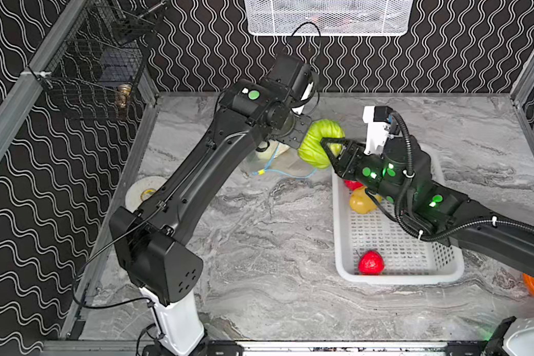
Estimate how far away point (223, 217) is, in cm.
96.8
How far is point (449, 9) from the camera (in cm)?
104.2
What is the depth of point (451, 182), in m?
1.028
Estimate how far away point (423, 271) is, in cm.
87.5
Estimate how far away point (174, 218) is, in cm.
45.5
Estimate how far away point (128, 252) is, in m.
0.468
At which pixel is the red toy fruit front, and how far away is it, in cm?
(370, 263), 82.9 cm
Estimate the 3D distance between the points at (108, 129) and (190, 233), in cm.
68.1
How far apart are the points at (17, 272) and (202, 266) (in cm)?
44.1
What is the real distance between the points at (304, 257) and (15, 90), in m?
0.665
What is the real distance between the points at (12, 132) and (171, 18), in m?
0.531
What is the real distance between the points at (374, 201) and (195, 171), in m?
0.317
